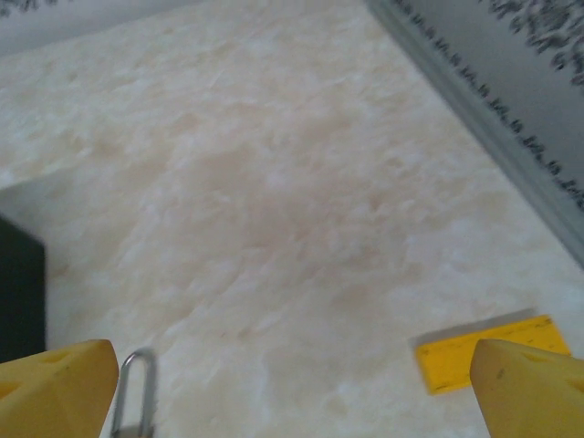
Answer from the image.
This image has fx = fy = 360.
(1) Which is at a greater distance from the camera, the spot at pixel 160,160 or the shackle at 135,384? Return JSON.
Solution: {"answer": "spot at pixel 160,160"}
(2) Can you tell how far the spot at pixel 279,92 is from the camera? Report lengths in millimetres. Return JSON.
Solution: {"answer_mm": 382}
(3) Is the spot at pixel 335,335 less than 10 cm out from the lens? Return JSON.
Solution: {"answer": false}
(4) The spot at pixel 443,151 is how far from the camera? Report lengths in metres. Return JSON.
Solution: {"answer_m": 0.325}
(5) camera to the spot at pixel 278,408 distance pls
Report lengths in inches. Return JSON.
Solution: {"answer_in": 9.2}
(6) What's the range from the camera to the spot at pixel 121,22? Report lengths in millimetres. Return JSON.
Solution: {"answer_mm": 476}
